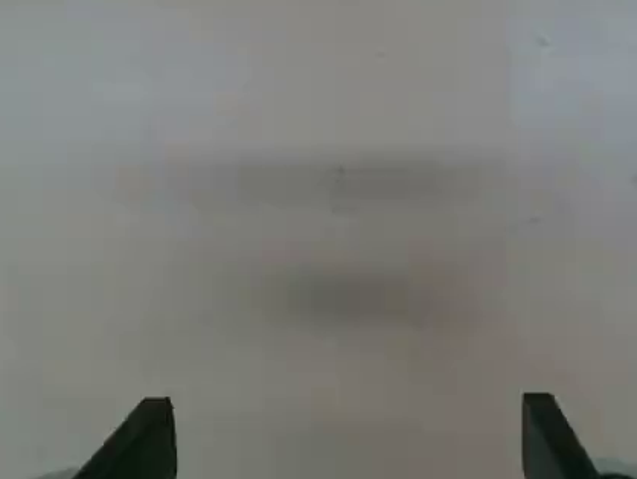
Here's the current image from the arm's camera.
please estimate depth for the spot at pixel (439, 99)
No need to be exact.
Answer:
Estimated at 37 cm.
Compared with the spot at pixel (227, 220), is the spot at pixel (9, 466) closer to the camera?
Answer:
No
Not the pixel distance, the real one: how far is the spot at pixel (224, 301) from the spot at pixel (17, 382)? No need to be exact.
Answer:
Best guess: 21 cm.
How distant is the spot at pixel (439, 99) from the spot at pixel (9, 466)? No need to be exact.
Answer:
About 47 cm.
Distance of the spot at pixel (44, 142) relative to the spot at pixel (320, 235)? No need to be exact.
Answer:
They're about 23 cm apart.
